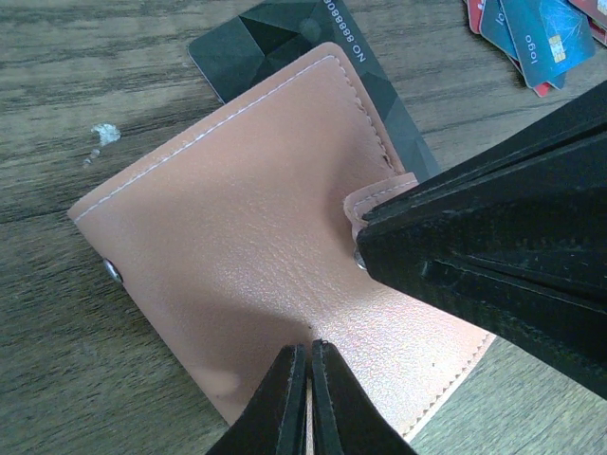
Give the 3D distance separating the tan card holder at (237, 218) and the point at (202, 113). Reply in plain English. The distance is about 0.035 m.
Give the 3D distance separating the point at (312, 353) and the point at (586, 22). Reply in plain English. The distance is about 0.197 m.
Give the 3D distance separating the point at (29, 220) and the point at (88, 160). Reply in plain English. The distance is about 0.019 m.
Give the 3D distance separating the point at (229, 336) and the point at (86, 268). Reply in plain English. The distance is about 0.039 m.
